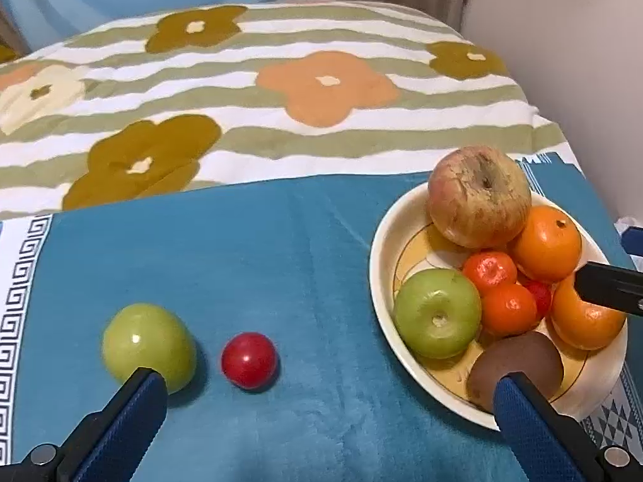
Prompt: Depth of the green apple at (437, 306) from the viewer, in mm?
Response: Somewhere near 201 millimetres.

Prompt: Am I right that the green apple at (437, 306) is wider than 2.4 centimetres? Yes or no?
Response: yes

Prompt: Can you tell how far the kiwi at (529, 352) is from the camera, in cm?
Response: 19.8 centimetres or so.

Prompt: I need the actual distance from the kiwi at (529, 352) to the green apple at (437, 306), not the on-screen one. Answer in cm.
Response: It comes to 6.3 centimetres.

